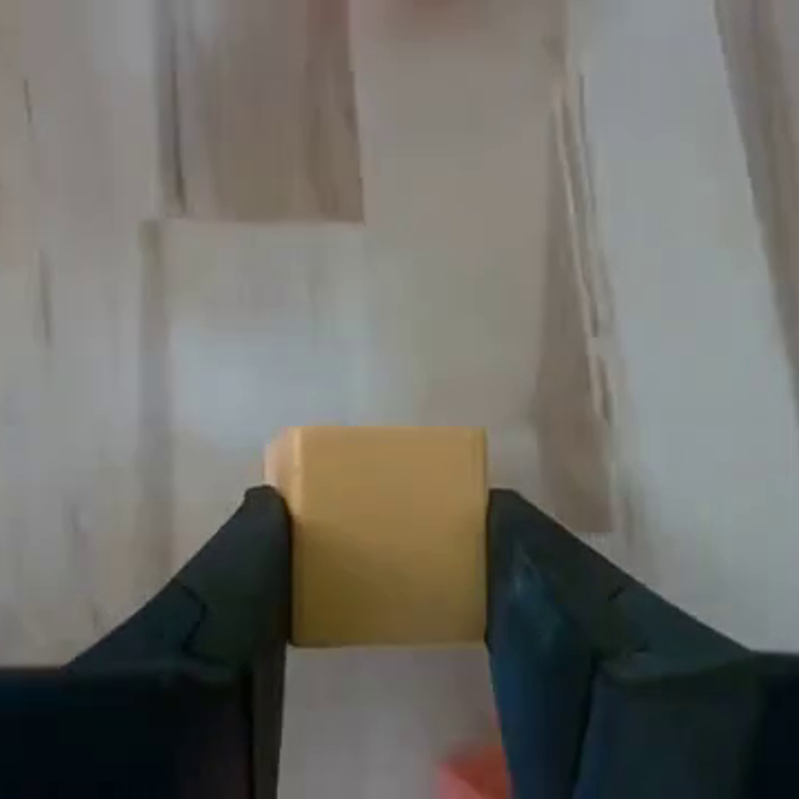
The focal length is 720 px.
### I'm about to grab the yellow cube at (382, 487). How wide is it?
I'd say 2.5 centimeters.

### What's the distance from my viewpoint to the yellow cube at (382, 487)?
Around 9.6 centimeters.

